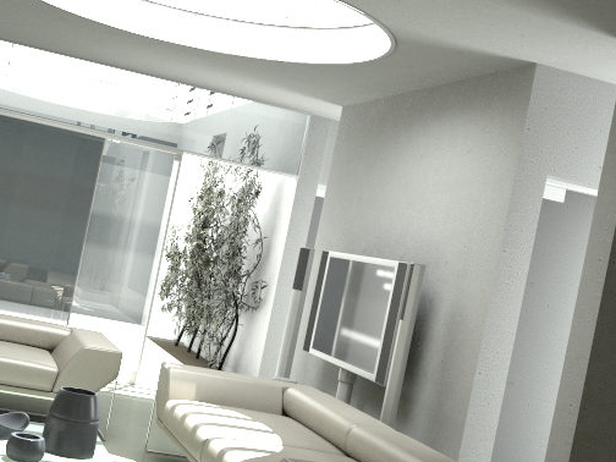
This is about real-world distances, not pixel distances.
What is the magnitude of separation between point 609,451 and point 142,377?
18.8 ft

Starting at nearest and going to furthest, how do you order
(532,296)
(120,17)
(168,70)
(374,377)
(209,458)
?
(209,458), (532,296), (374,377), (120,17), (168,70)

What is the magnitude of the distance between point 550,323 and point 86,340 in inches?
114

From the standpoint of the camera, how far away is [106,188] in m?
9.35

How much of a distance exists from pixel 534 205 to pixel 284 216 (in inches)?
164

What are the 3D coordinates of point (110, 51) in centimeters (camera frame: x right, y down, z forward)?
(-159, -144, 864)

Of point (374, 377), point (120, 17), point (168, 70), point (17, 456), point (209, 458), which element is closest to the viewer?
point (17, 456)

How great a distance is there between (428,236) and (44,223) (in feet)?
12.2

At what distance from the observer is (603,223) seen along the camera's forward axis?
5265 millimetres

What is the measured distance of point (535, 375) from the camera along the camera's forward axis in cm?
645

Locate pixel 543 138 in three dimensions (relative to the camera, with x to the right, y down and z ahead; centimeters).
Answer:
(132, -52, 621)

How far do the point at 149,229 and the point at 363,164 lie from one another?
7.07ft

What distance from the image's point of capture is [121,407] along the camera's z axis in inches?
319

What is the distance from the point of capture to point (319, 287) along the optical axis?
8129 millimetres

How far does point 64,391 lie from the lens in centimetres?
515

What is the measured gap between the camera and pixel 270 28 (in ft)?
25.0

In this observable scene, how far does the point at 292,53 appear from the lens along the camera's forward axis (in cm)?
752

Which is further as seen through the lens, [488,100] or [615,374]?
[488,100]

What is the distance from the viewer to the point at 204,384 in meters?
6.46

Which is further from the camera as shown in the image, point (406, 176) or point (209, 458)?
point (406, 176)

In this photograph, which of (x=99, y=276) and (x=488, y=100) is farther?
(x=99, y=276)

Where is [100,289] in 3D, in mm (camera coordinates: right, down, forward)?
(-1807, 506, 9361)

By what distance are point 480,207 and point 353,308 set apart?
1358mm
